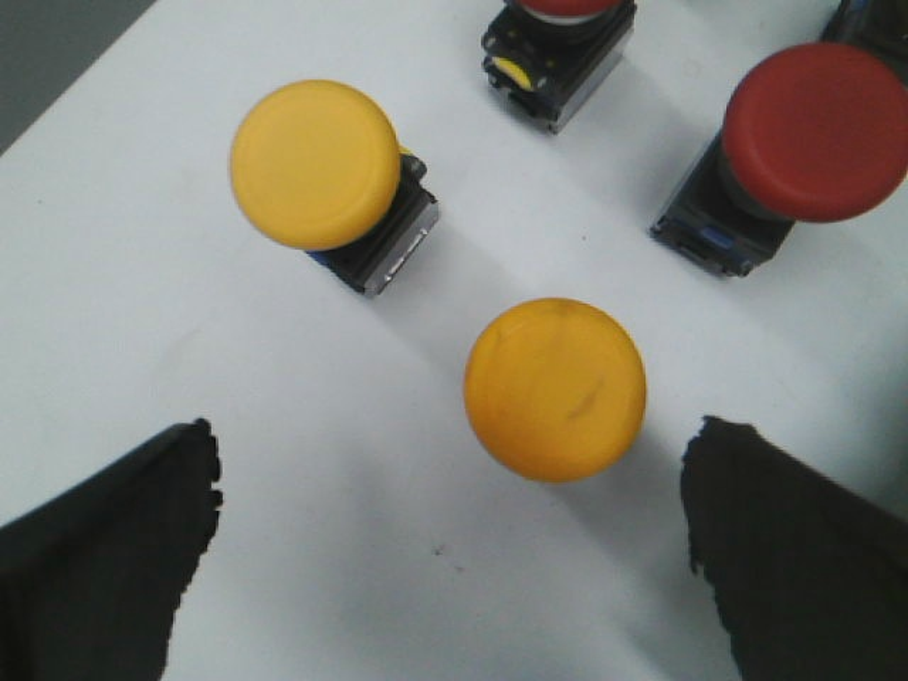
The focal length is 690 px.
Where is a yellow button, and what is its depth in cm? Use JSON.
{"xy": [556, 379], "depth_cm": 14.4}
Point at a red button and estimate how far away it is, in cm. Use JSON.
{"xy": [815, 131], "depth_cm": 14.4}
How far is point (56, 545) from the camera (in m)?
0.074
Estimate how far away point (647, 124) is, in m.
0.223
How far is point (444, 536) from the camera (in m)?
0.215
